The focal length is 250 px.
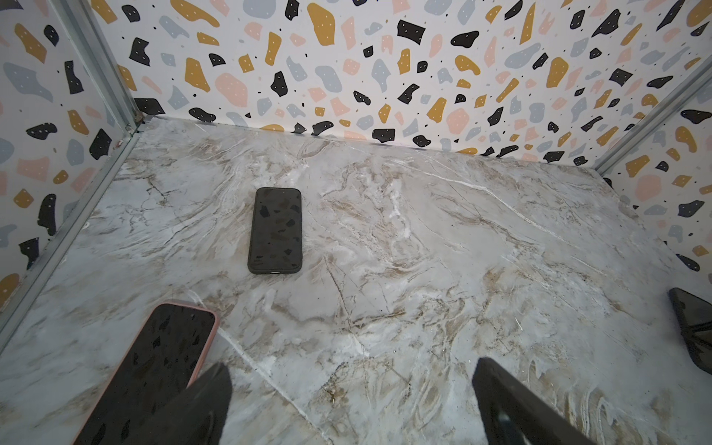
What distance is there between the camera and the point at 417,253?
1.369 ft

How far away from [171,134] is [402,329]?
51.7 centimetres

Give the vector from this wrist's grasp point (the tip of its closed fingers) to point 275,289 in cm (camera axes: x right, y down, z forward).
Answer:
(-10.1, 1.8, 24.3)

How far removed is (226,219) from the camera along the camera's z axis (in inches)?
15.17

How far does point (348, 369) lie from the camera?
296mm

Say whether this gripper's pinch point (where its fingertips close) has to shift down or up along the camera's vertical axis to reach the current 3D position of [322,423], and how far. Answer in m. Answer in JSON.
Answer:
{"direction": "down", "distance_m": 0.134}

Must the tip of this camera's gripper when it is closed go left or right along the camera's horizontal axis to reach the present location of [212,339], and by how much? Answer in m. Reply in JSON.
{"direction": "left", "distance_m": 0.157}

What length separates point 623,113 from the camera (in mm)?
620

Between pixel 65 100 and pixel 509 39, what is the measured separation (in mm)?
763

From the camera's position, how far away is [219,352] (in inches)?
11.16

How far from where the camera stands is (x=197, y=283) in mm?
322

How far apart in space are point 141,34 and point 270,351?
520mm

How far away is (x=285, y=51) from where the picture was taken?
1.497ft

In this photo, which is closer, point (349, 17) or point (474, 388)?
point (474, 388)

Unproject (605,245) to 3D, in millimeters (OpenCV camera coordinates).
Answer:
(531, 20, 521)

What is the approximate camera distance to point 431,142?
2.070 feet

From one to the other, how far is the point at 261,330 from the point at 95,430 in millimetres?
154

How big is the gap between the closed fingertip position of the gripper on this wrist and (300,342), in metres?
0.23

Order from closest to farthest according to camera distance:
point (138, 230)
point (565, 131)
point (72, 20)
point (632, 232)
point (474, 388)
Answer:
1. point (474, 388)
2. point (138, 230)
3. point (72, 20)
4. point (632, 232)
5. point (565, 131)

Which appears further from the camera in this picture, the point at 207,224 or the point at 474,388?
the point at 207,224

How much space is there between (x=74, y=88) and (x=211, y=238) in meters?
0.33

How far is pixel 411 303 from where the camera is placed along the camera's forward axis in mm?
362

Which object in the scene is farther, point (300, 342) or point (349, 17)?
point (349, 17)

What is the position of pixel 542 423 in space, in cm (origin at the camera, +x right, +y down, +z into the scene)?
(4.7, 4.4, 6.2)

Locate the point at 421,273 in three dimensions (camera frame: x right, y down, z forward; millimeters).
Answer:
(112, 58, 395)

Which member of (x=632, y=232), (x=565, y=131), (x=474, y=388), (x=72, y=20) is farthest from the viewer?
(x=565, y=131)

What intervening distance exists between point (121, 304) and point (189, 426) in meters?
0.32
